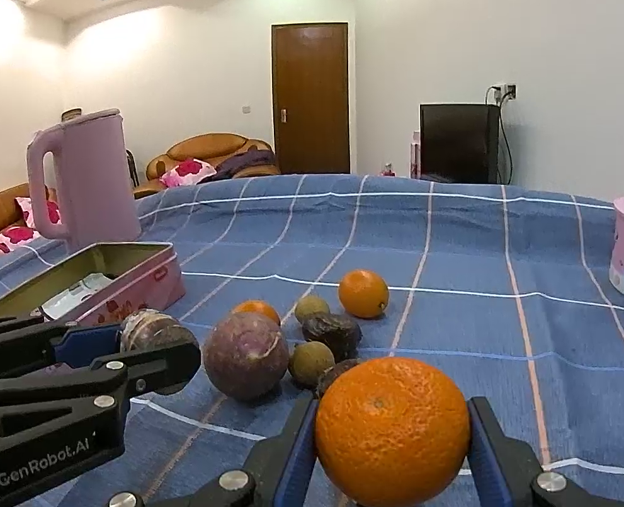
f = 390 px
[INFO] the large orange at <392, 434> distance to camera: 8.7 cm.
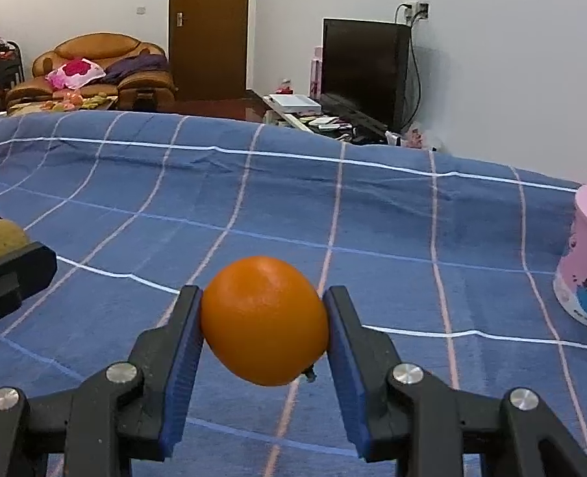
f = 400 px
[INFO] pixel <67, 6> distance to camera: 317.5 cm.
